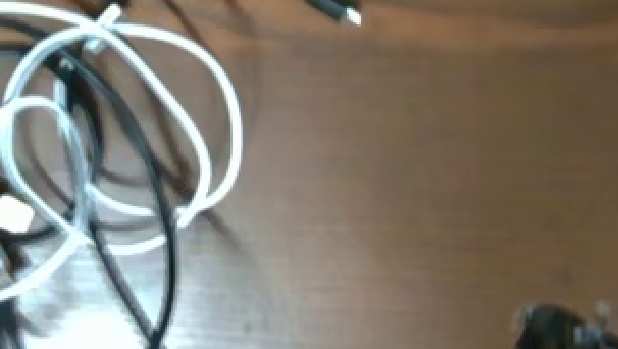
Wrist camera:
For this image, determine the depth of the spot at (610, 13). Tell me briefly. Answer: From where the picture was taken, the spot at (610, 13) is about 310 mm away.
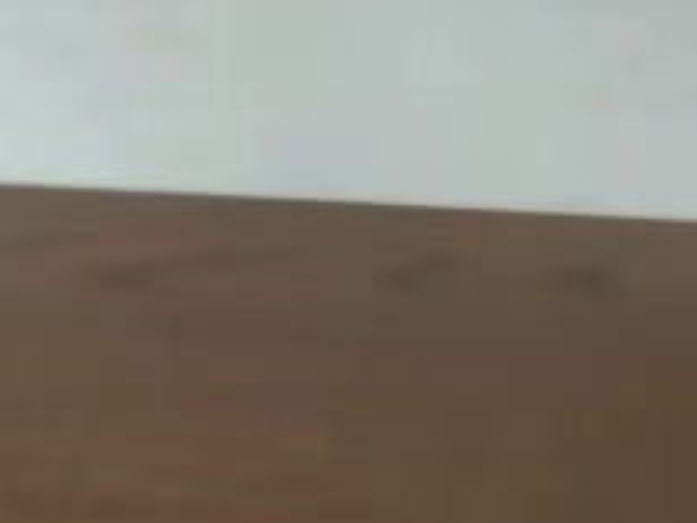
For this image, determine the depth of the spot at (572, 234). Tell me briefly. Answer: From where the picture was taken, the spot at (572, 234) is about 605 mm away.
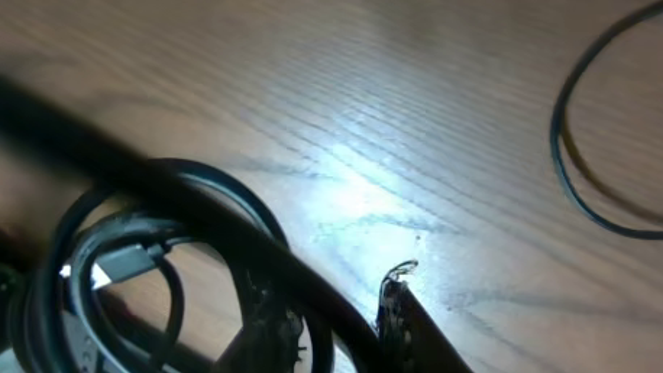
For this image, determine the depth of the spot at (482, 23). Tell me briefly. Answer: From where the picture was taken, the spot at (482, 23) is about 242 mm away.
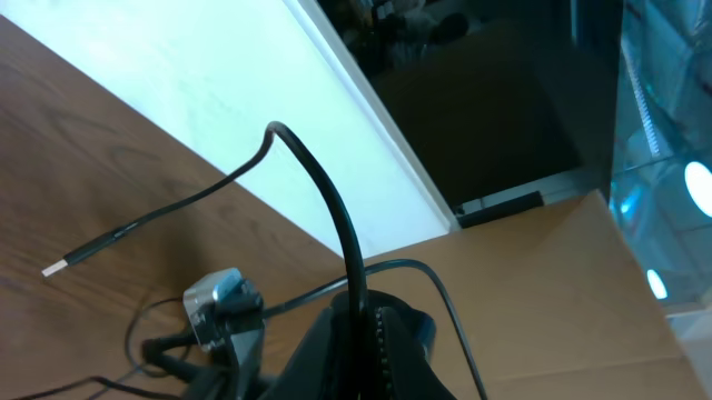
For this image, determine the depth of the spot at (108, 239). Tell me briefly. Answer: From where the picture was taken, the spot at (108, 239) is about 533 mm away.
